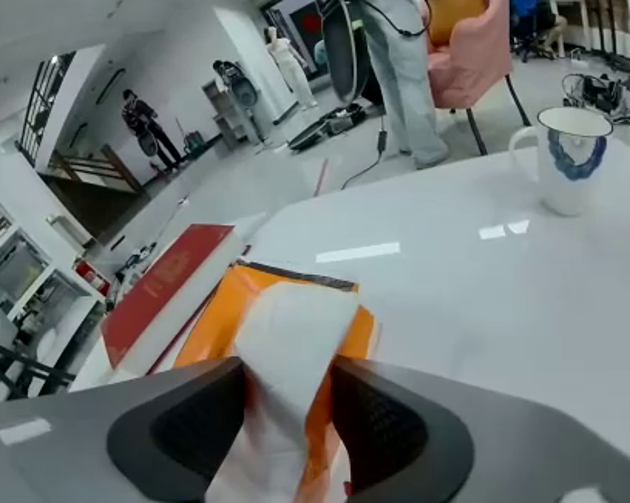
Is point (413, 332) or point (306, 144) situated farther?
point (306, 144)

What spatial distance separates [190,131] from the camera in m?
4.02

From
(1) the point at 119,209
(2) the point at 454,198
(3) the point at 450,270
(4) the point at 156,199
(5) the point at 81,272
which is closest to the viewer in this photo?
(3) the point at 450,270

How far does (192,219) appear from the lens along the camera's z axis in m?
2.02

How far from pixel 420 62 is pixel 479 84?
30.1cm

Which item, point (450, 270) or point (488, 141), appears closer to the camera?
point (450, 270)

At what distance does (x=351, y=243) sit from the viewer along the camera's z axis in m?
0.30

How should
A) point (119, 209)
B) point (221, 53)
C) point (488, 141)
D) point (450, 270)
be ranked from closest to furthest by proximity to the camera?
1. point (450, 270)
2. point (488, 141)
3. point (221, 53)
4. point (119, 209)

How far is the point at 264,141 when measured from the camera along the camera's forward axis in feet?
10.25

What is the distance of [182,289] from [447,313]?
31.3cm

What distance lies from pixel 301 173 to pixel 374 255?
1517mm

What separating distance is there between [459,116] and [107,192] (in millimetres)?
5788

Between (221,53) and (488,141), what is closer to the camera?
(488,141)

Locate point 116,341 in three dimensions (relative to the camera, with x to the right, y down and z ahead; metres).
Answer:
(-0.281, 0.135, 0.255)

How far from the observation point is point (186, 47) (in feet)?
9.20

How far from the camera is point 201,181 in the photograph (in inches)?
121.00

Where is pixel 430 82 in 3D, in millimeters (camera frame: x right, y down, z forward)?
(551, -767, 889)

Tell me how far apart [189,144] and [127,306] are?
476.5 centimetres

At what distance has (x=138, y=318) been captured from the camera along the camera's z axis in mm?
278

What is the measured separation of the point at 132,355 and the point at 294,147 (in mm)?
2082

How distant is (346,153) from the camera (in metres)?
1.59

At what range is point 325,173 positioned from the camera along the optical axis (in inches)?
59.11

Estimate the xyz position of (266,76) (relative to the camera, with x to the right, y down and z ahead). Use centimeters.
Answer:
(-84.1, -329.7, 366.5)
